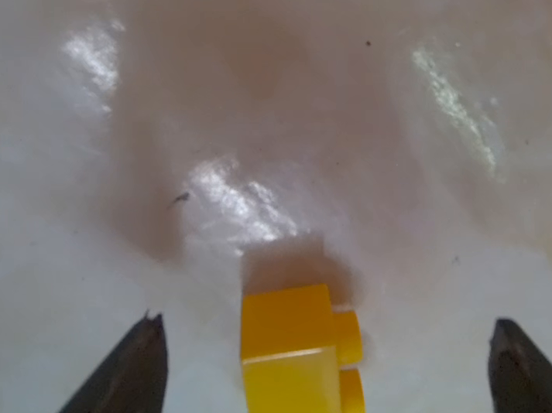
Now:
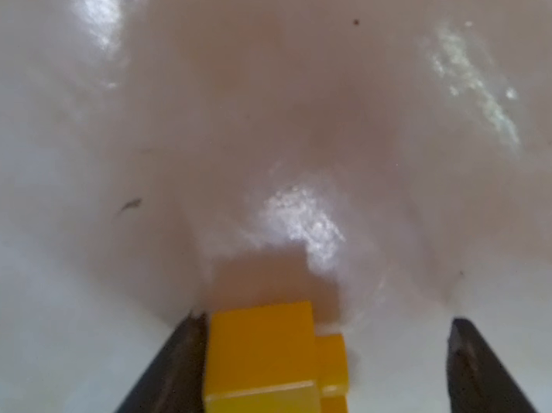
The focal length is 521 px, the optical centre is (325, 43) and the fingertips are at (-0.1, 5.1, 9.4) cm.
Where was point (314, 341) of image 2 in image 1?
[331, 317]
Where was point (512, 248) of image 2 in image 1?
[499, 236]
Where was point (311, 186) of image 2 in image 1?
[328, 182]
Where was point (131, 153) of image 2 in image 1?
[180, 153]
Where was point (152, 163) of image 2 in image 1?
[197, 162]
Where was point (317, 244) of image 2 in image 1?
[333, 234]
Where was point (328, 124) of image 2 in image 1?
[343, 129]
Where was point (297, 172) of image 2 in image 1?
[316, 170]
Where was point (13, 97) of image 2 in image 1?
[79, 102]
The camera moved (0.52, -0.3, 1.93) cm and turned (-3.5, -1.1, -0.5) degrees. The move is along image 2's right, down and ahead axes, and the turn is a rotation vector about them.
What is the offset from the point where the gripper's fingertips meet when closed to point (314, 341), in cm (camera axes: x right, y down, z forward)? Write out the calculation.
Match in image 1: (331, 317)
Lens distortion: small
Corrected for the turn = (331, 317) rotated by (3.5, 1.1, 0.5) degrees = (339, 278)
Parallax in y = 278 - 341 = -63 px
Pixels from centre = 278 - 43 = 235 px
Depth = (focal length × move down - pixels from centre × move ahead) / parallax = (521 × (-0.3) - 235 × 1.93) / (-63) = (-156.3 - 453.55) / (-63) = -609.85 / (-63) = 9.7 cm
Right of the camera ≈ -0.2 cm
Down from the camera ≈ 5.2 cm
From the fingertips = (right, down, depth) - fingertips = (-0.2, 5.2, 9.7) - (-0.1, 5.1, 9.4) = (-0.1, 0.1, 0.3) cm
Would closing now pinch that exact spot? yes
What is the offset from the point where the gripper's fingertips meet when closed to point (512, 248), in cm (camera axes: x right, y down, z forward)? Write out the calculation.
Match in image 1: (499, 236)
Lens distortion: small
Corrected for the turn = (499, 236) rotated by (3.5, 1.1, 0.5) degrees = (505, 203)
Parallax in y = 203 - 248 = -45 px
Pixels from centre = 203 - 43 = 160 px
Depth = (focal length × move down - pixels from centre × move ahead) / parallax = (521 × (-0.3) - 160 × 1.93) / (-45) = (-156.3 - 308.8) / (-45) = -465.1 / (-45) = 10.3 cm
Right of the camera ≈ 3.7 cm
Down from the camera ≈ 3.8 cm
From the fingertips = (right, down, depth) - fingertips = (3.7, 3.8, 10.3) - (-0.1, 5.1, 9.4) = (3.8, -1.3, 0.9) cm
Would closing now pinch that exact spot? maybe
